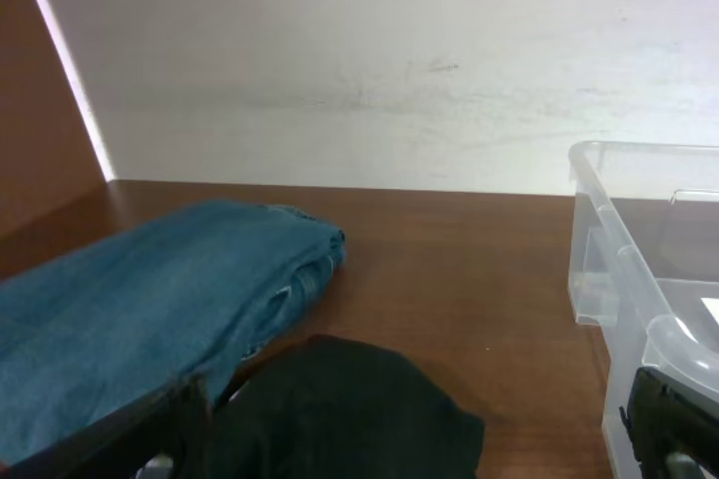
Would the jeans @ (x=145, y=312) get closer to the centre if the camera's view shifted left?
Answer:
Yes.
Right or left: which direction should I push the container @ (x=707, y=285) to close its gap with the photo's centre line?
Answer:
Left.
